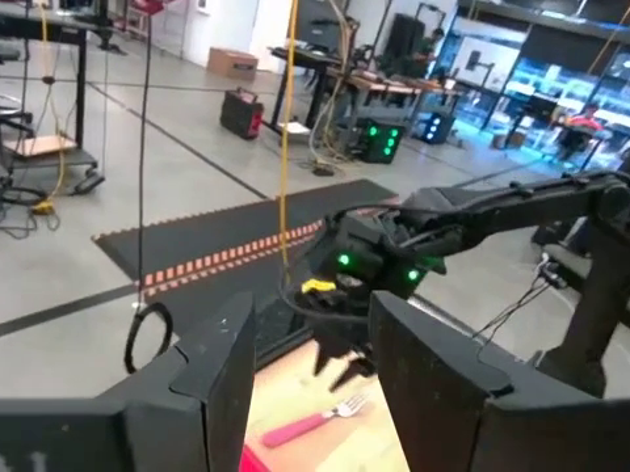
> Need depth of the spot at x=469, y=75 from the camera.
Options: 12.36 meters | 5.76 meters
5.76 meters
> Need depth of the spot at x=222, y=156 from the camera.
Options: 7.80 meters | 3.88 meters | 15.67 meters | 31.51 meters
3.88 meters
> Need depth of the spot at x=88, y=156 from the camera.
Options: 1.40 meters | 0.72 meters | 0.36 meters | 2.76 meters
2.76 meters
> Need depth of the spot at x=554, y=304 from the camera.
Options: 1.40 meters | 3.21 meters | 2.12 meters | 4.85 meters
3.21 meters
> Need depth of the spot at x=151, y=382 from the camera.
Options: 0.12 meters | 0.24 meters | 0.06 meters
0.06 meters
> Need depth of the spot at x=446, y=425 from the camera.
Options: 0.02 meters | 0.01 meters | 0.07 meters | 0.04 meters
0.07 meters
